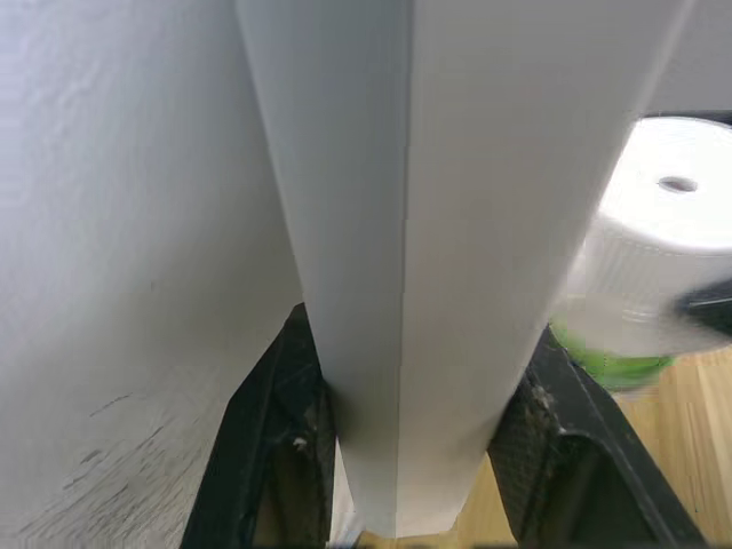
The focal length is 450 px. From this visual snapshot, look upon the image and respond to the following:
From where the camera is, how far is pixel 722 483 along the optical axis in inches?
13.99

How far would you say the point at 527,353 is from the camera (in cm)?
6.0

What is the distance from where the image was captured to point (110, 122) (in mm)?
83

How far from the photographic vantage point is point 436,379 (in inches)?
2.36

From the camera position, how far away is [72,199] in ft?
0.264

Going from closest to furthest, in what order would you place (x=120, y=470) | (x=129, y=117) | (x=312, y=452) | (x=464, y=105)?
(x=464, y=105), (x=312, y=452), (x=129, y=117), (x=120, y=470)

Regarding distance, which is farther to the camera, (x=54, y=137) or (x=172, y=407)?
(x=172, y=407)

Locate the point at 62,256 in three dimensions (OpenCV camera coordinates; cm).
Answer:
(-5.5, -0.3, 8.2)

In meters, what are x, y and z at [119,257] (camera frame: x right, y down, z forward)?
(-0.051, -0.003, 0.094)

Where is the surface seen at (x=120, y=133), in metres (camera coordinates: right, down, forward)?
(-0.046, -0.027, 0.085)

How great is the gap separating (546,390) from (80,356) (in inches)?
3.55

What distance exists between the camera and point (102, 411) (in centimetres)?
10.6

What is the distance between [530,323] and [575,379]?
0.57 inches

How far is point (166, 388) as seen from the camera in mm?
124

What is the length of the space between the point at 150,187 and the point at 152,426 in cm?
6.9

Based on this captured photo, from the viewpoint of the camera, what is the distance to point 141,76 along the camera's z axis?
0.278 feet

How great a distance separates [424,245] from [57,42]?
2.62 inches

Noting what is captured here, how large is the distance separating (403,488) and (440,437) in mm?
22

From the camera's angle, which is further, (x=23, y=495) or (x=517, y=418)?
(x=23, y=495)

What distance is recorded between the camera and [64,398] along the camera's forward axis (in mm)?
94

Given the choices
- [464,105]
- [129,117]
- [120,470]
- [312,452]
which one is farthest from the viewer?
[120,470]
